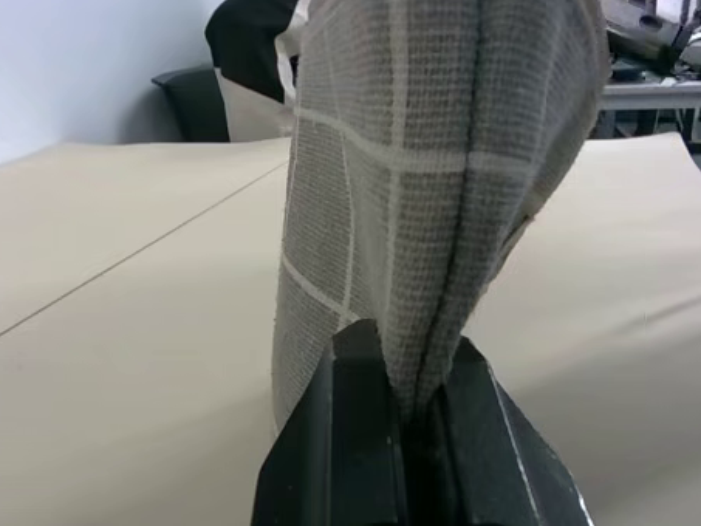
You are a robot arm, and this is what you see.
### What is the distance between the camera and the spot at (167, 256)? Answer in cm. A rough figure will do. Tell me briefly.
Roughly 41 cm from the viewpoint.

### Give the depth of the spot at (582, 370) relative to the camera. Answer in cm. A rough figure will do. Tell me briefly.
Depth: 25 cm.

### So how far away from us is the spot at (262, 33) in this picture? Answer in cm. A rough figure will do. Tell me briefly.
Close to 76 cm.

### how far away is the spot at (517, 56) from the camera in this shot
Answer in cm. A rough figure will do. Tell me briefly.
The spot at (517, 56) sits about 7 cm away.

